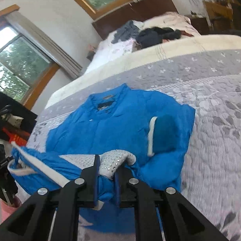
From where the picture was taken, the surface at (144,38) is about 585mm away.
The surface at (174,89) is at a depth of 307mm.
The bright blue padded jacket at pixel (116,127) has a depth from the camera of 295mm.
In this image, the depth of the surface at (179,188) is roughly 167mm.
The surface at (62,85) is farther from the camera than the surface at (111,71) by 1356mm.
The straight-line distance between the surface at (62,85) and the bright blue padded jacket at pixel (116,127) is 2014mm.
In this image, the depth of the surface at (35,77) is roughly 1560mm.
The scene depth at the surface at (192,148) is 207mm.
